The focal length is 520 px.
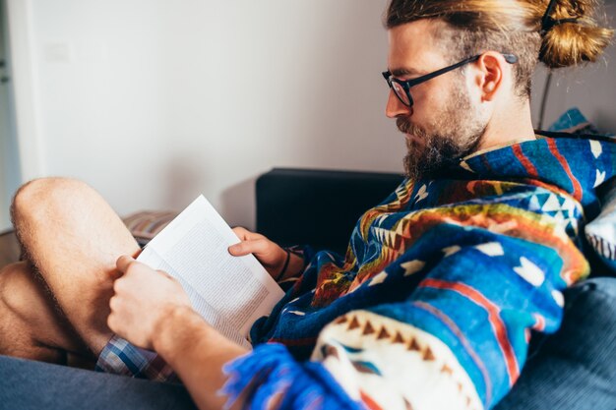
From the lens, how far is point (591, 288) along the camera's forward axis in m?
0.55

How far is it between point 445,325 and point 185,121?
1710mm

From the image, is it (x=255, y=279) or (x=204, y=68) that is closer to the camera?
(x=255, y=279)

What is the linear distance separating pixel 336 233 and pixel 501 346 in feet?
3.10

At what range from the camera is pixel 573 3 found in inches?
33.9

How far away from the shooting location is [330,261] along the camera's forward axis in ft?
3.51

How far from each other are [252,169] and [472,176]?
1.31 meters

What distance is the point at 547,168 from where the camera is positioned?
27.8 inches

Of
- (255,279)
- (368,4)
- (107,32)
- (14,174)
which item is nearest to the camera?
(255,279)

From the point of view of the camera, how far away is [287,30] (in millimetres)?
1829

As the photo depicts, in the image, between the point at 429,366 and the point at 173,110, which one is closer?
the point at 429,366

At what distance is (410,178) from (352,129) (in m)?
0.89

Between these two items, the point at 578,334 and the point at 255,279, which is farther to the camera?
the point at 255,279

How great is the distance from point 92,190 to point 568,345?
76 centimetres

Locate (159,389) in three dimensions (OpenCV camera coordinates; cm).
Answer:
(-17, 21, 59)

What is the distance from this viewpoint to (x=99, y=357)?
77 cm

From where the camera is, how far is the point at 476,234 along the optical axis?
1.92ft

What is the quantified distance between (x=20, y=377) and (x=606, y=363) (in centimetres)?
65

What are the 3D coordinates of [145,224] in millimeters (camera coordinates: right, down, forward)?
(-498, 60, 1581)

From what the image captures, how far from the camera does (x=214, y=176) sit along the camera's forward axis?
206 centimetres

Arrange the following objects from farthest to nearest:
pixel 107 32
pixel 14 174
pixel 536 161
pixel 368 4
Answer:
pixel 14 174 → pixel 107 32 → pixel 368 4 → pixel 536 161

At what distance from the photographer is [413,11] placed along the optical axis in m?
0.84

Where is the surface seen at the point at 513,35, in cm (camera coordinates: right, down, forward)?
(33, -27, 83)
